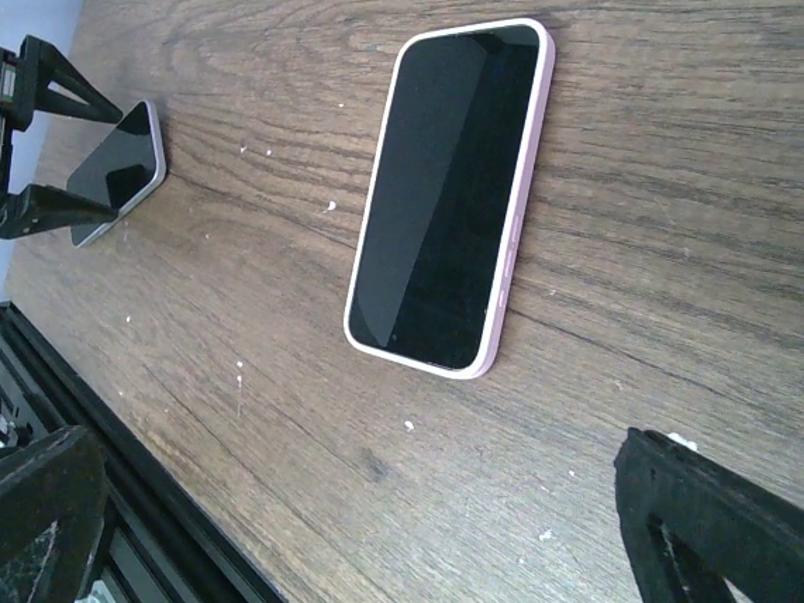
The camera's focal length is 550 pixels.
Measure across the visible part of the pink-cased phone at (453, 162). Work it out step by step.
Actual size ≈ 15.1 cm
Edges: (414, 366), (481, 24)
Apparent size = √((481 − 414)² + (366 − 24)²) = 349 px
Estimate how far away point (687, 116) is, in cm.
19.1
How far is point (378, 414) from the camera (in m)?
0.26
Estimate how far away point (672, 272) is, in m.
0.19
